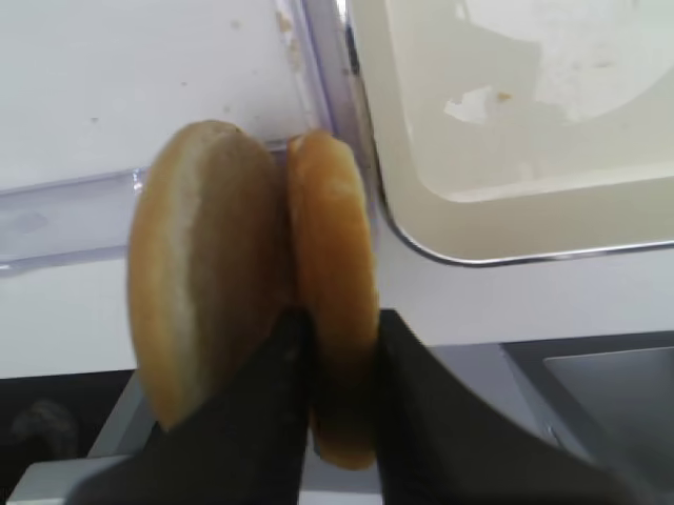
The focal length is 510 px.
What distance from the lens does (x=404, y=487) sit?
75 mm

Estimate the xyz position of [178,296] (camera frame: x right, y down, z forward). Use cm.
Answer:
(-3.1, 1.3, 10.1)

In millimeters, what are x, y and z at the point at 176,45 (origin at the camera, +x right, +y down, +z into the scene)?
(-50, -57, 162)

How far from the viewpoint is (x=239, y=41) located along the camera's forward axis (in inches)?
6.28

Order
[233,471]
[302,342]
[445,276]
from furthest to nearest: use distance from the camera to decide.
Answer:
[445,276] > [302,342] > [233,471]

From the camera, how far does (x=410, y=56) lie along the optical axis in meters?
0.15

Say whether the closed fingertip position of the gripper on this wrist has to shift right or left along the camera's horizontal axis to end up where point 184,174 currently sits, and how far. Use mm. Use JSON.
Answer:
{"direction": "left", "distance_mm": 34}

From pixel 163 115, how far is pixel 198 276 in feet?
0.29

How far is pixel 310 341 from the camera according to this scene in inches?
4.23

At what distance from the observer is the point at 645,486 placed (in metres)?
0.31

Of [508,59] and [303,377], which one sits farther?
[508,59]

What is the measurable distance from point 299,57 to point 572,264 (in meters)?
0.12

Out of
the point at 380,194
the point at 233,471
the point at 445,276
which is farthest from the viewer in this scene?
the point at 445,276

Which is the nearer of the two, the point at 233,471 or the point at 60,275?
the point at 233,471

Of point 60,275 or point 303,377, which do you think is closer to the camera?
point 303,377

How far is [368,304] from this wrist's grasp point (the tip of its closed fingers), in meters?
0.03

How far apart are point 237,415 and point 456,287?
0.14 metres

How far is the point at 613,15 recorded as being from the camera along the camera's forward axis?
0.474 feet

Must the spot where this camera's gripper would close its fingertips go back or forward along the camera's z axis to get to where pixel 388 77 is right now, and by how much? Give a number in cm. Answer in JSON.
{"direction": "forward", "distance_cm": 3.5}

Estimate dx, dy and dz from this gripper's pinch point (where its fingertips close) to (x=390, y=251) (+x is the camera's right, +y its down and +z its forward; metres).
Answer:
(0.019, -0.019, 0.074)

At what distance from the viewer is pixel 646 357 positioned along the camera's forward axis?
410 millimetres

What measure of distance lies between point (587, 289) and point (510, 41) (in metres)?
0.10

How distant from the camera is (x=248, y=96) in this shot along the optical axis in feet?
0.55

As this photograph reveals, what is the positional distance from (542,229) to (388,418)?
3.85 inches

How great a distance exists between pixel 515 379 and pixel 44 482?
1.119 feet

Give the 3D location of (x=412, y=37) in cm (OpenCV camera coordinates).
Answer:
(2.2, -5.6, 15.2)

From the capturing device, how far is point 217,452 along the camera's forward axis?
6.3 cm
